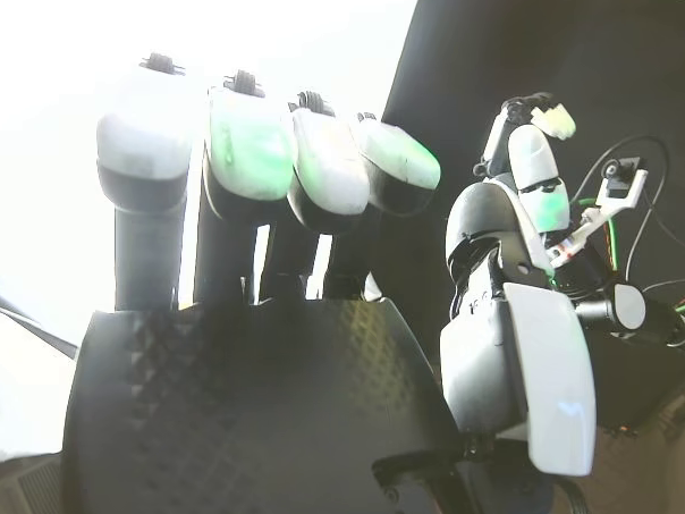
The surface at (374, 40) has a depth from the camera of 46 centimetres.
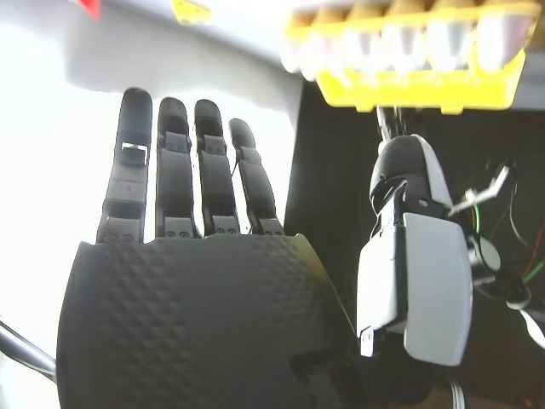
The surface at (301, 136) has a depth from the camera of 61 centimetres.
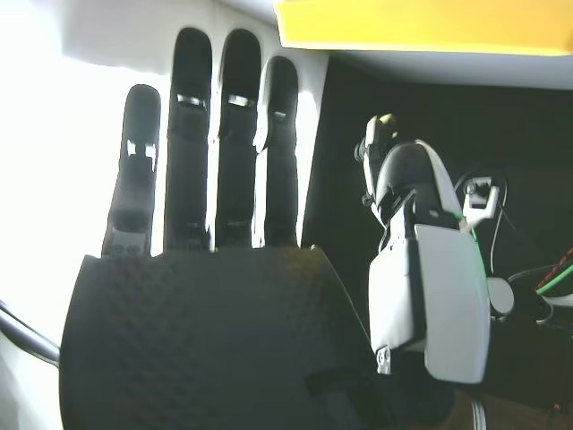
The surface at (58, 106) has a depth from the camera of 32 centimetres.
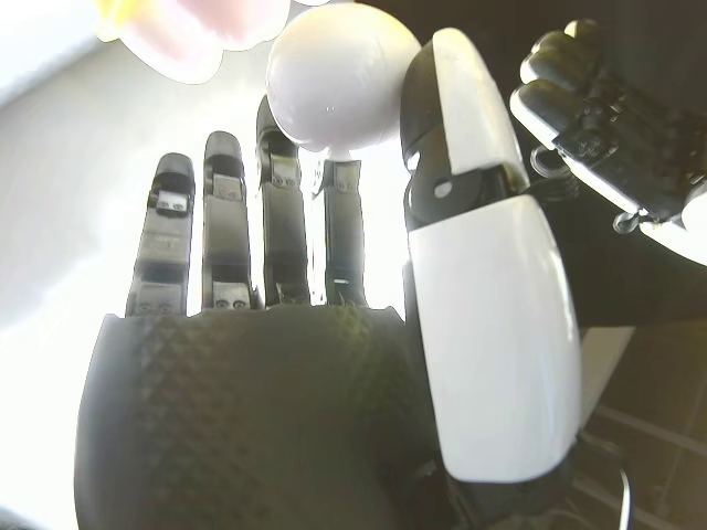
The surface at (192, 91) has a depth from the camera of 30 centimetres.
